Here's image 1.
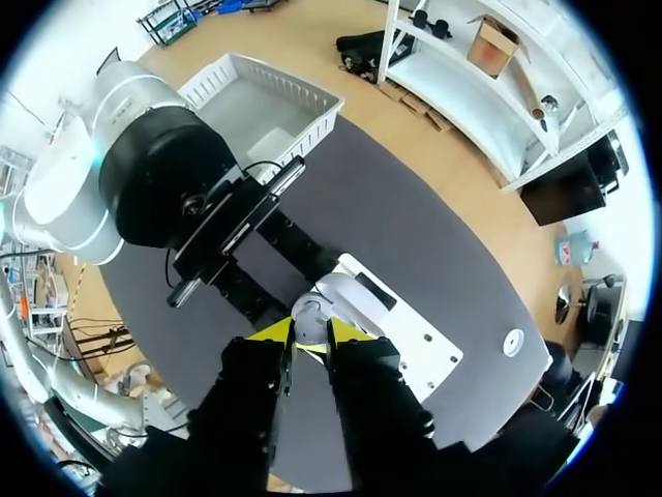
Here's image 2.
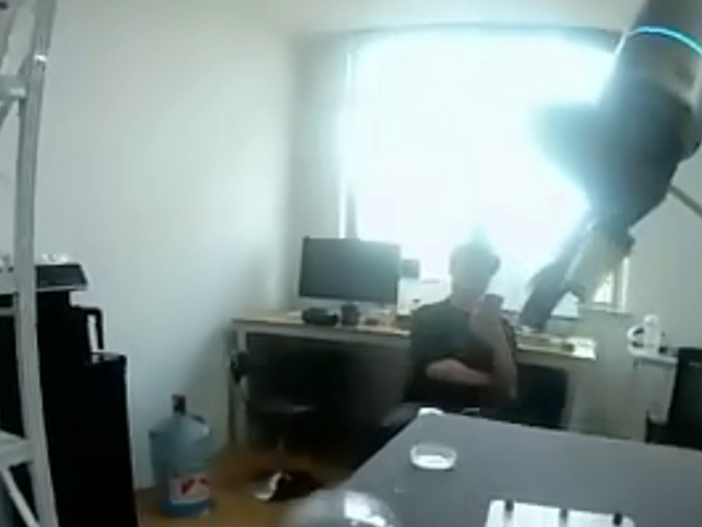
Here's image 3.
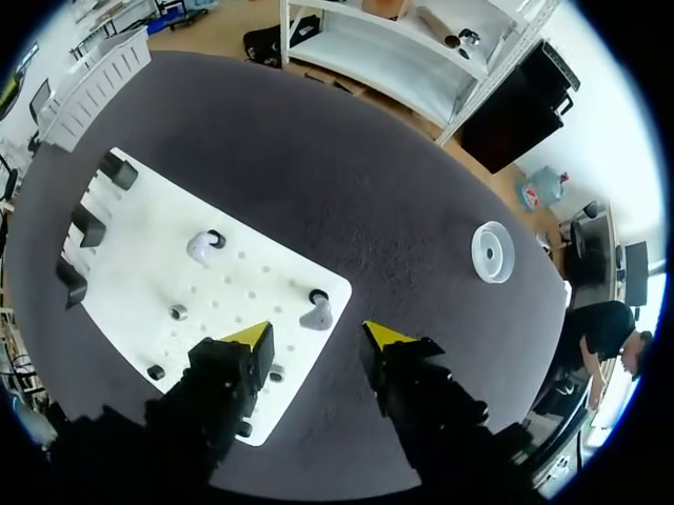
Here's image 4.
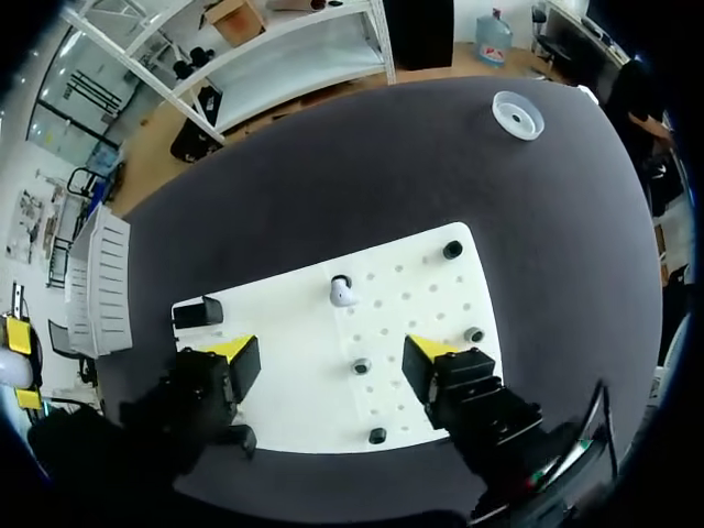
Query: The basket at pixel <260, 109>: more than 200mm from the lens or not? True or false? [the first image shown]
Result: true
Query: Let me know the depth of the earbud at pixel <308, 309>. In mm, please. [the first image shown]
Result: about 113mm
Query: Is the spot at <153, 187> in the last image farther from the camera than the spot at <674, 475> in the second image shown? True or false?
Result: true
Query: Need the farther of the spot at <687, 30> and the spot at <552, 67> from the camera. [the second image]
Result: the spot at <552, 67>
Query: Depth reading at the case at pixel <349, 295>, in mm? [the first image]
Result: about 106mm
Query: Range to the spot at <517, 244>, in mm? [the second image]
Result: about 2989mm
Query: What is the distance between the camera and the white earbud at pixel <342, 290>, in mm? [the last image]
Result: about 147mm
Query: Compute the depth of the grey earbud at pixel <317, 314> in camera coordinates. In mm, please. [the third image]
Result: about 116mm
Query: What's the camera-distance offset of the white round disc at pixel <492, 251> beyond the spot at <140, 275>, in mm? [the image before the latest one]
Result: about 47mm
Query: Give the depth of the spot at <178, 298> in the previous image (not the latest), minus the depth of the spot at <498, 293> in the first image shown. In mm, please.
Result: -171mm
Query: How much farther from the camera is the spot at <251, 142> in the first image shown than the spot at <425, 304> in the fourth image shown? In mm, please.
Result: 223mm
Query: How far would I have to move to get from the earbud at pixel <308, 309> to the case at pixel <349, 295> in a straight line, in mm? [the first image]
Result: about 23mm
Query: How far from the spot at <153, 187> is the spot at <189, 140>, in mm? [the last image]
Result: about 743mm
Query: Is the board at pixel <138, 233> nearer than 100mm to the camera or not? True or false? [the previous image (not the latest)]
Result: false
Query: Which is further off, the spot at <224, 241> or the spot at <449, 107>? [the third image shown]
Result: the spot at <449, 107>
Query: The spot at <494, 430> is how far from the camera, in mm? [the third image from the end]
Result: about 854mm
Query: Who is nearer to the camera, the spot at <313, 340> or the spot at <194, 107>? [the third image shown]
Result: the spot at <313, 340>
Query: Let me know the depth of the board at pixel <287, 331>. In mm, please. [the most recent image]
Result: about 172mm
